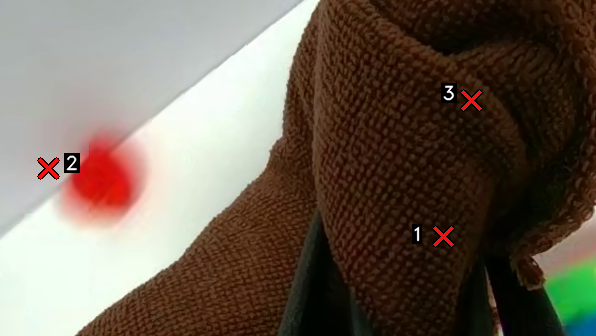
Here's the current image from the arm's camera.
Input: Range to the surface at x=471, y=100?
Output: Around 9.5 cm
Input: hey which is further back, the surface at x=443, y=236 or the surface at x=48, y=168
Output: The surface at x=48, y=168
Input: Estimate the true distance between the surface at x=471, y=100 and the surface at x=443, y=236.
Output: Around 2.1 cm
